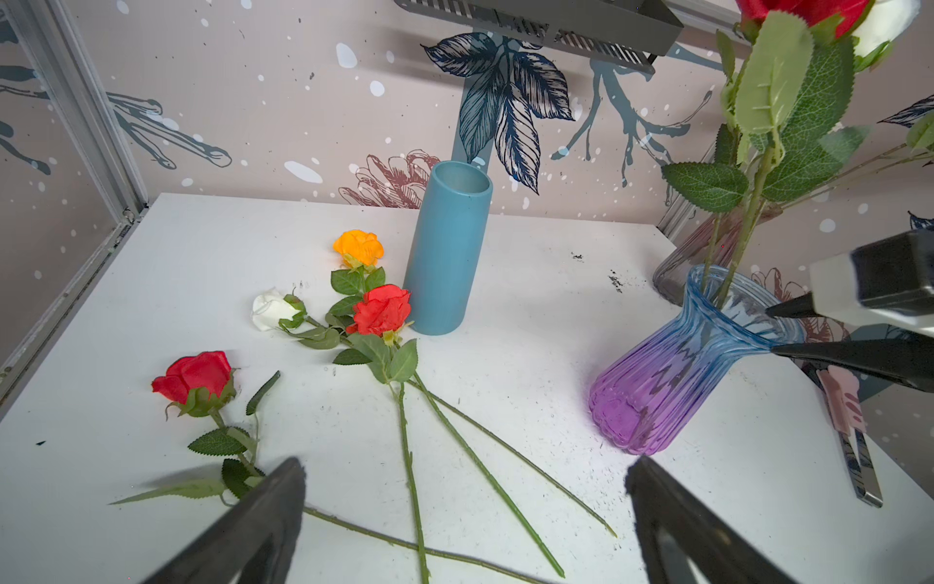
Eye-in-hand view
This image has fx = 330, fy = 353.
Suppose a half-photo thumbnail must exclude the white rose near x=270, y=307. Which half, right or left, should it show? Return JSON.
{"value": "right"}
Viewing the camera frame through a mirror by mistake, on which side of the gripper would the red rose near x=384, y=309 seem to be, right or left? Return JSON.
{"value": "right"}
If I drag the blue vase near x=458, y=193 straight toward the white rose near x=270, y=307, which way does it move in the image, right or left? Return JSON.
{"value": "left"}
